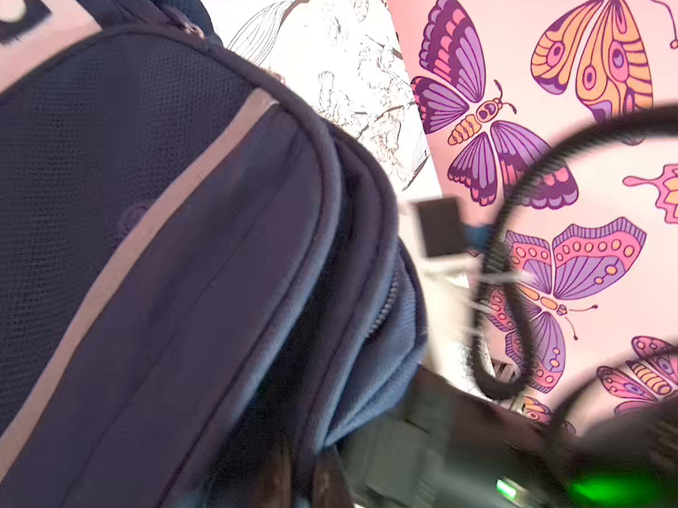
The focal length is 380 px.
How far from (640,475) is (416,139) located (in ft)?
1.599

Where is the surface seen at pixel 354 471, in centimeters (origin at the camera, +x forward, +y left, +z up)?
(14.7, -0.5, -7.7)

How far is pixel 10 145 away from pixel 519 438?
0.750 feet

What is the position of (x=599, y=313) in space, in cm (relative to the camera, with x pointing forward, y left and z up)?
(59.3, -36.7, -7.9)

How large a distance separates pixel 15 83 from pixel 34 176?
0.117 ft

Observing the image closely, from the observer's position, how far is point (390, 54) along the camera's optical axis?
0.544 m

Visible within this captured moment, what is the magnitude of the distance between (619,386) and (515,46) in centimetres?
48.1

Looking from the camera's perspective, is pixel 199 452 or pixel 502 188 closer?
pixel 199 452

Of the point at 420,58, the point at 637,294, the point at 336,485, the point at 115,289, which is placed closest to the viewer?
the point at 336,485

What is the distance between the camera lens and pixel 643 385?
590 mm

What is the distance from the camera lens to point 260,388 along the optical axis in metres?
0.091

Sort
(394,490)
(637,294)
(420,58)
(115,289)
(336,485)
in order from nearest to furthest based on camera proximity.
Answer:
(336,485) → (115,289) → (394,490) → (637,294) → (420,58)

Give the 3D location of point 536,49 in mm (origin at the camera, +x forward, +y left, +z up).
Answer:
(528, -255, 253)

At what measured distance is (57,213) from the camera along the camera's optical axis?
130mm

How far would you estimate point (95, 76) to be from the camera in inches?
5.43

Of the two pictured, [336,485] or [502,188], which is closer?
[336,485]

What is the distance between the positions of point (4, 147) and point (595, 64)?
1.964 ft

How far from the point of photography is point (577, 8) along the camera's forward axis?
0.490m

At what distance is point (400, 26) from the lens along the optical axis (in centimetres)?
61.8

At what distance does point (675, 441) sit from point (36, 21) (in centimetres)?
26.5

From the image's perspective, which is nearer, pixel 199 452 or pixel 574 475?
pixel 199 452

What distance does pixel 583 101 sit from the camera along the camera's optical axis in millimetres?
519

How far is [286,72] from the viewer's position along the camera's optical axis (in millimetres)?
389
